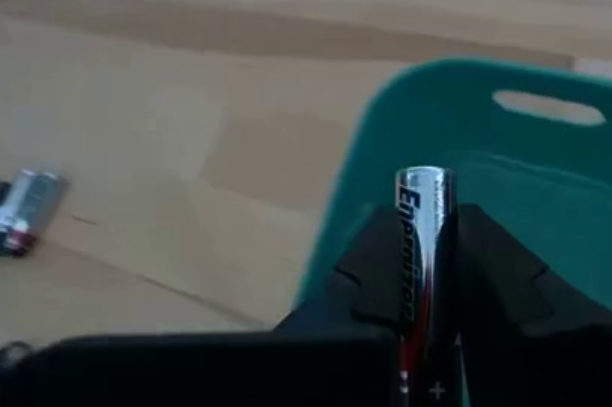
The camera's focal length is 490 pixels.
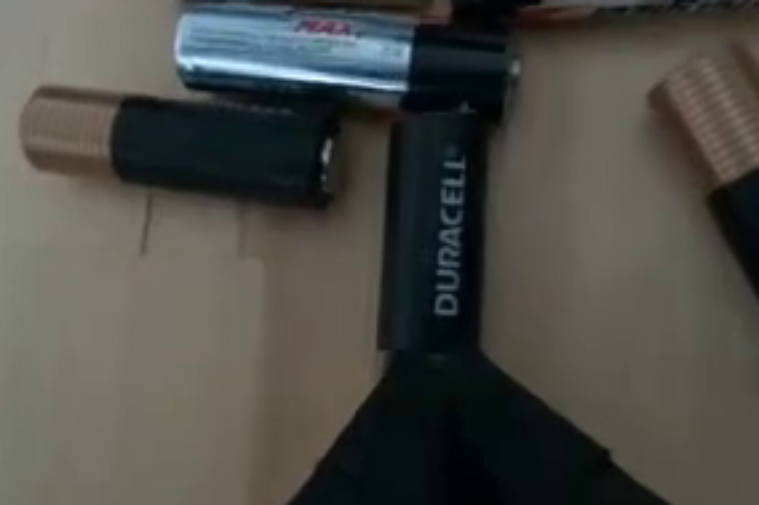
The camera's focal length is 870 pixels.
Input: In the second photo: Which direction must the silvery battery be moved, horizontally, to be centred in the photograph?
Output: Right.
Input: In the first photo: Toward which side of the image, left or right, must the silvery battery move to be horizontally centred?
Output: Right.
